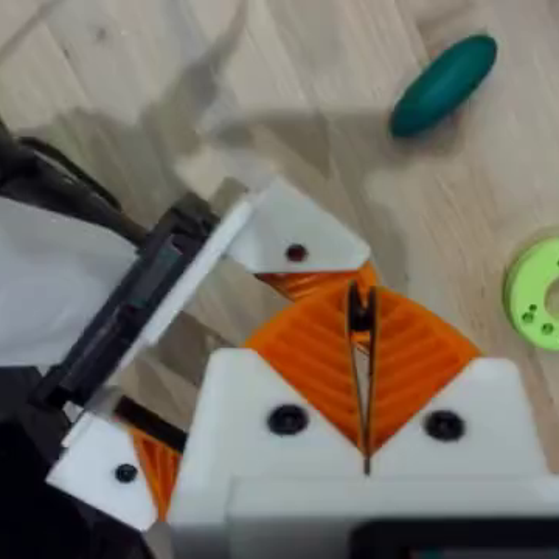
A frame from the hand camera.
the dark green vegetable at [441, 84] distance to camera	14.9 in
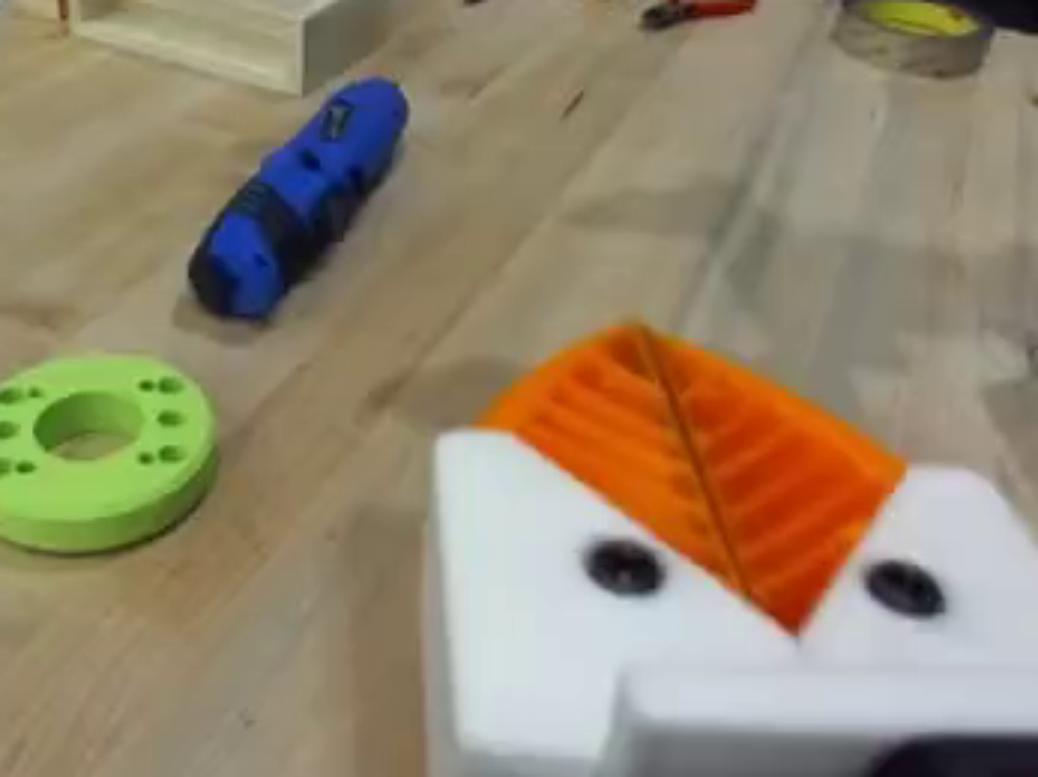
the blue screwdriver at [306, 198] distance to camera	19.7 in
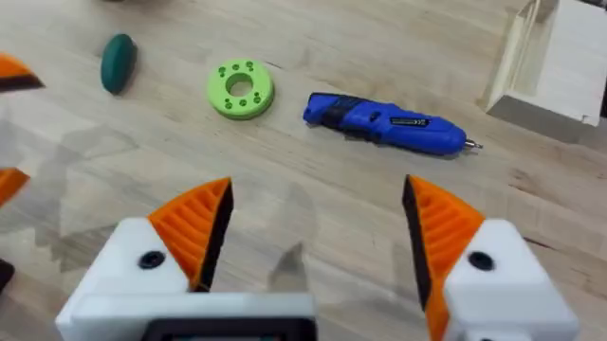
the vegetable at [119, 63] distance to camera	18.8 in
